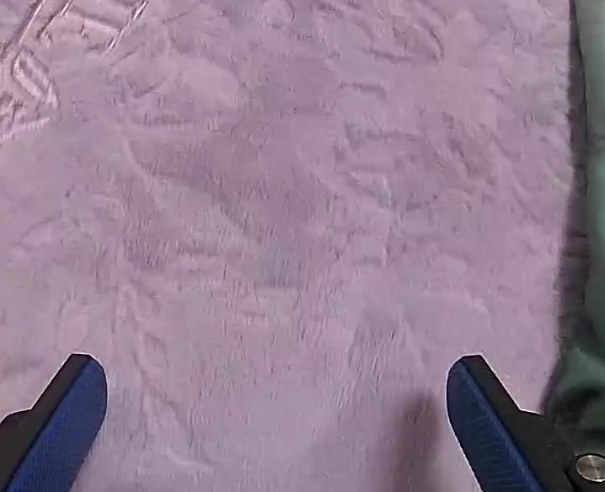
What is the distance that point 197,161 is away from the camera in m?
0.15

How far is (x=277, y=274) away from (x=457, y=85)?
0.327 feet

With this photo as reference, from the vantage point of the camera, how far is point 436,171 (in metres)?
0.17

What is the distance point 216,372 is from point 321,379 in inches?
1.10

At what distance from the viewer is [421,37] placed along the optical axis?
0.612 ft

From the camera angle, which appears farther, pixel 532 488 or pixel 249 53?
pixel 249 53

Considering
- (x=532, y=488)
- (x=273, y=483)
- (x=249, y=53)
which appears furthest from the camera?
(x=249, y=53)

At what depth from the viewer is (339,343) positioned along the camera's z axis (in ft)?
0.46

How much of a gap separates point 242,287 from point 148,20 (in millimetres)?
103

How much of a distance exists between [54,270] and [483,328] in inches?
4.94

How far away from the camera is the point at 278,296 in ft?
0.47

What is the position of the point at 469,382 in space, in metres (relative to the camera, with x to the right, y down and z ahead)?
(0.037, 0.030, 0.108)

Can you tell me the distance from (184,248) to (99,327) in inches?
1.27

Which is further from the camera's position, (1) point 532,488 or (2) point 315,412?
(2) point 315,412

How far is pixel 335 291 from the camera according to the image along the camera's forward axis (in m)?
0.15

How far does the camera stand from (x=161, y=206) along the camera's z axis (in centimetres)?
14.6

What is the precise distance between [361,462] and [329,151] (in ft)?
0.31

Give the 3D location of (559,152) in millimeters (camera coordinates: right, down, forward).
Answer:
(98, -34, 177)

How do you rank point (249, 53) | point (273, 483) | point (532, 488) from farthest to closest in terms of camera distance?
point (249, 53), point (273, 483), point (532, 488)

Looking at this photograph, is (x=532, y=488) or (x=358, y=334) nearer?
(x=532, y=488)

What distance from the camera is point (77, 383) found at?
0.10 metres

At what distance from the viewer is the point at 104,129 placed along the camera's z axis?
0.15m

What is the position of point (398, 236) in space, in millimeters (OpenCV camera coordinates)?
(29, -3, 155)
